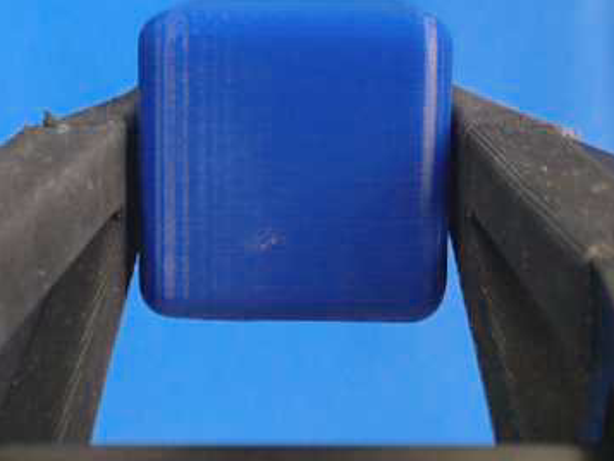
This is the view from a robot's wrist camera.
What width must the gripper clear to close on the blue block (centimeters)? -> 3.8
